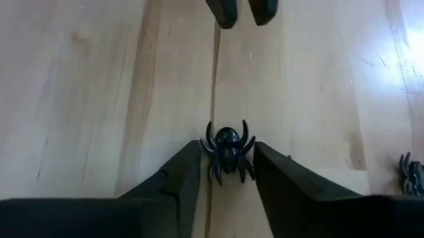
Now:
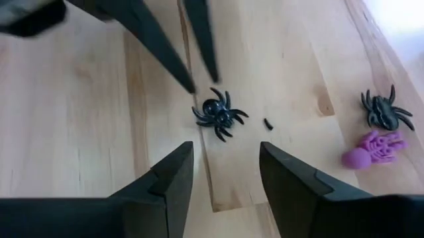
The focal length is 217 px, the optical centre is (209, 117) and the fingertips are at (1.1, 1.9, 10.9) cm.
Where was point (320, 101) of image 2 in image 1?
[353, 152]
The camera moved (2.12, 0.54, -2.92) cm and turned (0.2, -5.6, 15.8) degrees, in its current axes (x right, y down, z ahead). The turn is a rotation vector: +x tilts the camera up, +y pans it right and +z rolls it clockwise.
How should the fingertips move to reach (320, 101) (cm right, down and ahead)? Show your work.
Same point in image 1: (353, 152)
Lens distortion: small
Without the rotation = (353, 152) rotated by (-0.2, 5.6, -15.8) degrees = (390, 109)
Parallax in x = 390 - 320 = 70 px
Pixels from centre = 390 - 209 = 181 px
Depth = (focal length × move right - pixels from centre × move ahead) / parallax = (217 × 2.12 - 181 × (-2.92)) / 70 = (460.04 - (-528.52)) / 70 = 988.56 / 70 = 14.1 cm
Right of the camera = (x - centre x) × depth / focal length = (320 - 209) × 14.1 / 217 = 7.2 cm
Down from the camera = (y - centre y) × depth / focal length = (101 - 117) × 14.1 / 217 = -1.0 cm
From the fingertips = (right, down, depth) - fingertips = (7.2, -1.0, 14.1) - (1.1, 1.9, 10.9) = (6.1, -2.9, 3.2) cm
Between the fingers? no
